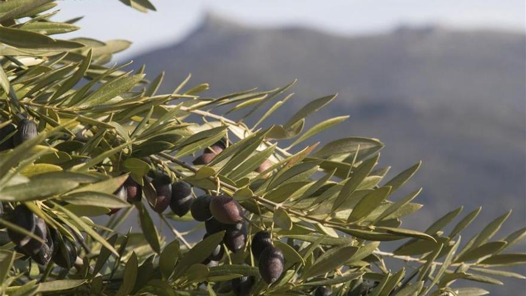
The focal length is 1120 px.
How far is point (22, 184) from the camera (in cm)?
50.8
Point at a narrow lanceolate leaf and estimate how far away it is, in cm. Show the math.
Pixel: (349, 147)
Edges: (314, 153), (382, 143)
Size in the image = √((382 - 314)² + (153 - 143)²) = 69 px
Physical size ≈ 4.6 cm
Depth = focal length · physical size / size in the image = 1120 · 4.6 / 69 = 74.7 cm
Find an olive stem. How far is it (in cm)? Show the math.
Pixel: (176, 232)
Edges: (159, 213), (190, 248)
Size in the image = √((190 - 159)² + (248 - 213)²) = 47 px
Physical size ≈ 3.3 cm
Depth = focal length · physical size / size in the image = 1120 · 3.3 / 47 = 78.6 cm
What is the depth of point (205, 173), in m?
0.646
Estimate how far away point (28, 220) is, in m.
0.567
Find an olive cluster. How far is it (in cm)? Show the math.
Pixel: (42, 245)
Edges: (6, 214), (73, 264)
Size in the image = √((73 - 6)² + (264 - 214)²) = 84 px
Physical size ≈ 4.4 cm
Depth = focal length · physical size / size in the image = 1120 · 4.4 / 84 = 58.7 cm
